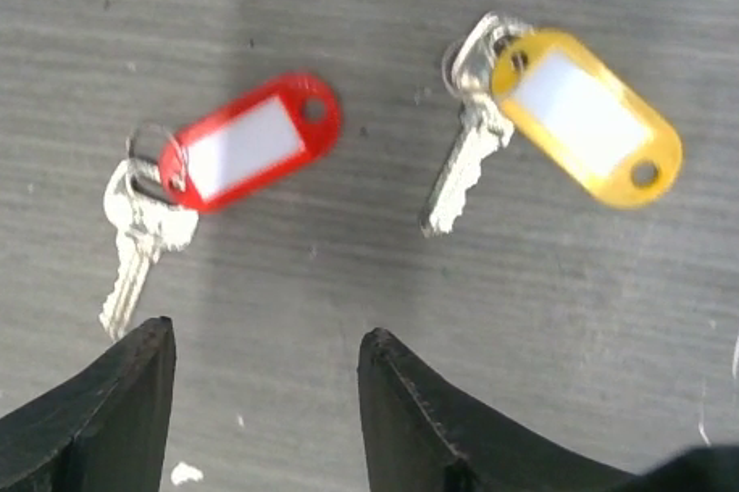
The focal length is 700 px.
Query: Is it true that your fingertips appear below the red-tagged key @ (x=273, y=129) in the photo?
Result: yes
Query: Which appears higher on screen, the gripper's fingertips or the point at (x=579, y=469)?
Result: the gripper's fingertips
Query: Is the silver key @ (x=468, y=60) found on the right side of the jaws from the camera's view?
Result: yes
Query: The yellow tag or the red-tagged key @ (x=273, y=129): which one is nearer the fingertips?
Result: the red-tagged key
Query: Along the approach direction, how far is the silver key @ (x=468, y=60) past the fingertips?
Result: 0.055 metres
